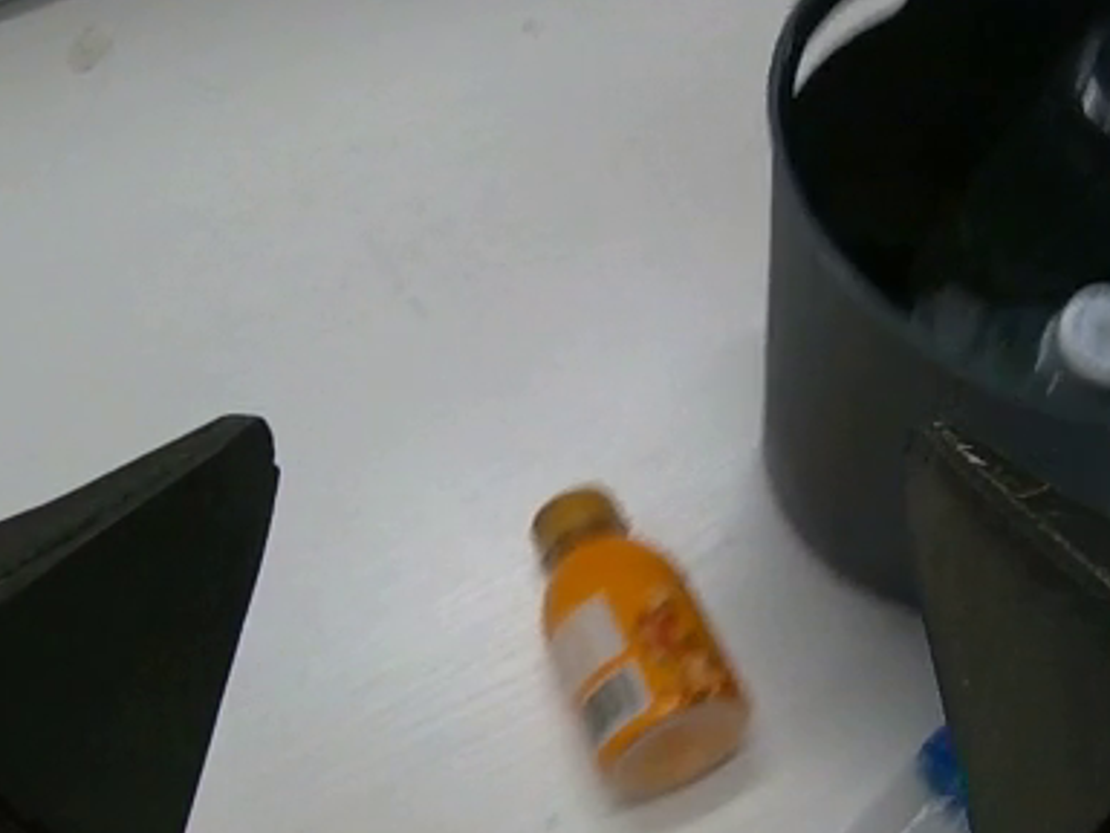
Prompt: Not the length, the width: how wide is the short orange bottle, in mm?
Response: 58 mm

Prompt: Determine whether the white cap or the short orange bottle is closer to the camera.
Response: the white cap

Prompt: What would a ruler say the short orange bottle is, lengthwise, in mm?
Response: 123 mm

